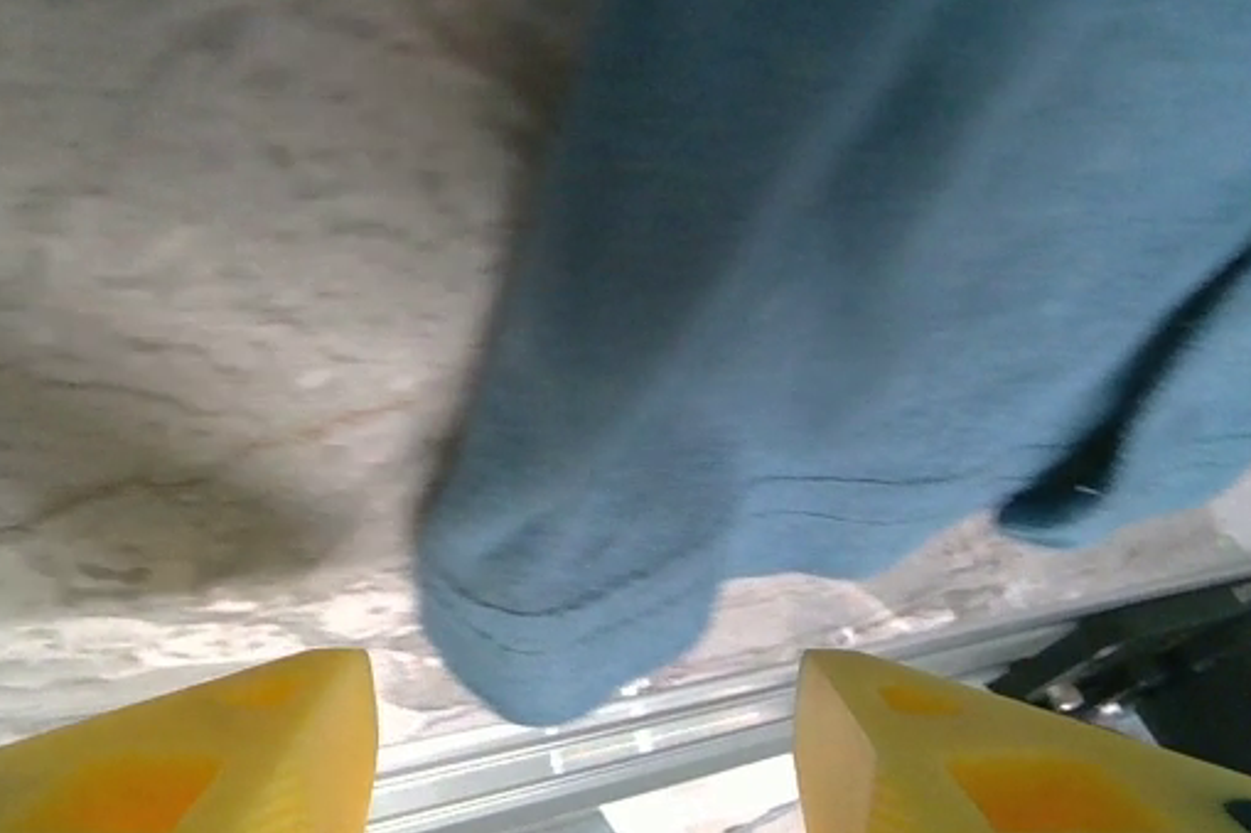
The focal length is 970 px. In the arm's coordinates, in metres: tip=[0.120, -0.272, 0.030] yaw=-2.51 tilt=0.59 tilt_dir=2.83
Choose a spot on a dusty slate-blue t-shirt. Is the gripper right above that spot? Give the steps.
Dusty slate-blue t-shirt: pixel (935, 210)
Going straight down, the gripper lands at: (546, 619)
Gap right in the image ≈ 0.035 m
Gap up in the image ≈ 0.040 m
Image right, in the arm's axes = (cos(yaw), sin(yaw)) = (cos(-2.51), sin(-2.51)) = (-0.807, -0.590)
Image up, in the arm's axes = (-sin(yaw), cos(yaw)) = (0.590, -0.807)
Move = gap right × image right + gap up × image up = 0.035 × (-0.807, -0.590) + 0.040 × (0.590, -0.807) = (-0.005, -0.053) m
Target = tip + move = (0.120, -0.272) + (-0.005, -0.053) = (0.115, -0.325) m
Distance to move = √((-0.005)² + (-0.053)²) = 0.053 m
Lined up (within 0.02 m)? 0.053 ≥ 0.02, so no
